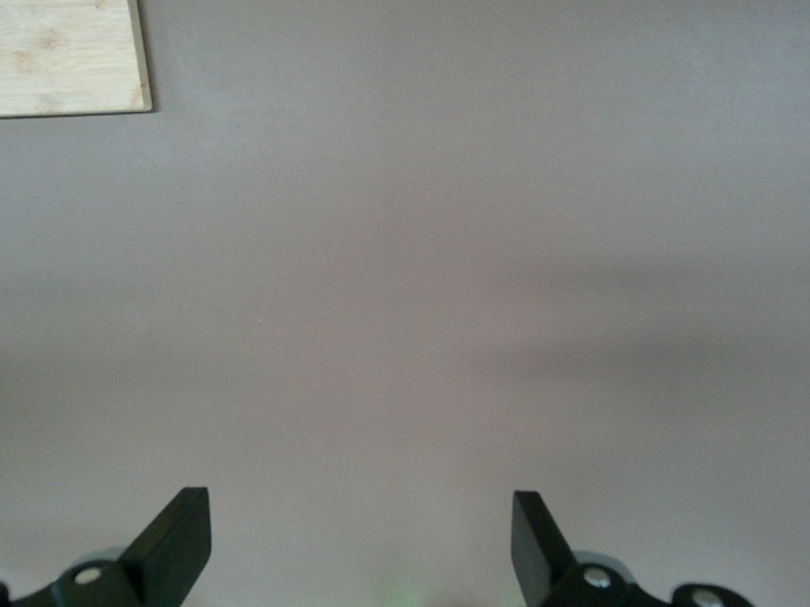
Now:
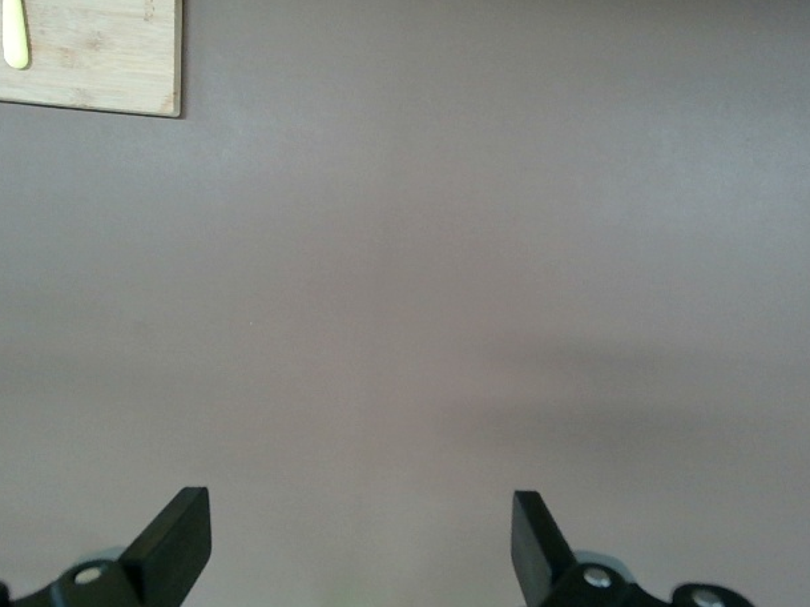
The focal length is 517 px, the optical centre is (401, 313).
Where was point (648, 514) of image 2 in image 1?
[704, 474]
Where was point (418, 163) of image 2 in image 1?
[415, 126]
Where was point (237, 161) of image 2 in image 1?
[220, 151]
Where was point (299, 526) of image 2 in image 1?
[339, 518]
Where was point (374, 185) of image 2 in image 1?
[370, 157]
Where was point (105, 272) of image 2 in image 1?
[105, 284]
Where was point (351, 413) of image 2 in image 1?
[377, 401]
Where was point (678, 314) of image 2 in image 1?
[724, 259]
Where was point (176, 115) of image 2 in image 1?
[148, 109]
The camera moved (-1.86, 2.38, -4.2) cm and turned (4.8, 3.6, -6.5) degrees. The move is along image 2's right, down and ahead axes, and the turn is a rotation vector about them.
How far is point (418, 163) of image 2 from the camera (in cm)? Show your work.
Same point in image 1: (415, 126)
Lens distortion: small
With the camera's turn undone = (415, 126) rotated by (-4.8, -3.6, 6.5) degrees = (401, 175)
Disparity in x = 401 - 418 = -17 px
Pixels from centre = 401 - 401 = 0 px
Depth = (focal length × move right - pixels from centre × move ahead) / disparity = (517 × (-1.86) - 0 × (-4.2)) / (-17) = (-961.62 - 0) / (-17) = -961.62 / (-17) = 56.6 cm
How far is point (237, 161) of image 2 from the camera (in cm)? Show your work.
Same point in image 1: (220, 151)
Lens distortion: small
With the camera's turn undone = (220, 151) rotated by (-4.8, -3.6, 6.5) degrees = (205, 173)
Disparity in x = 205 - 237 = -32 px
Pixels from centre = 205 - 401 = -196 px
Depth = (focal length × move right - pixels from centre × move ahead) / disparity = (517 × (-1.86) - (-196) × (-4.2)) / (-32) = (-961.62 - 823.2) / (-32) = -1784.82 / (-32) = 55.8 cm
